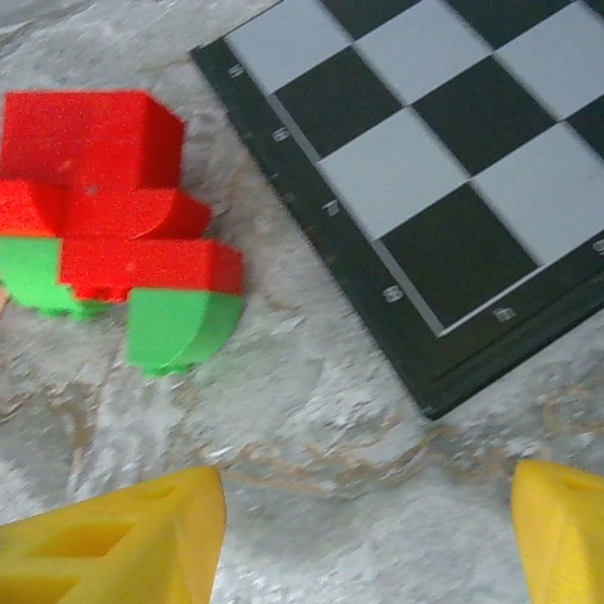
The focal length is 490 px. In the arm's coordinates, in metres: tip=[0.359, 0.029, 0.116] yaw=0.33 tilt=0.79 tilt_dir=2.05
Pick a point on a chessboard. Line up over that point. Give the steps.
Chessboard: at (491, 164)
Where the gripper would land: (408, 482)
Error right in the image ~ 0.038 m
Error up in the image ~ 0.107 m
Image right, in the arm's axes = (cos(yaw), sin(yaw)) = (cos(0.33), sin(0.33)) = (0.946, 0.324)
Image up, in the arm's axes = (-sin(yaw), cos(yaw)) = (-0.324, 0.946)
Move = error right * image right + error up * image up = 0.038 * (0.946, 0.324) + 0.107 * (-0.324, 0.946) = (0.001, 0.114) m
Target = tip + move = (0.359, 0.029) + (0.001, 0.114) = (0.360, 0.143) m
Length of the move = sqrt(0.001**2 + 0.114**2) = 0.114 m
Already lined up (within 0.02 m)? 0.114 >= 0.02, so no
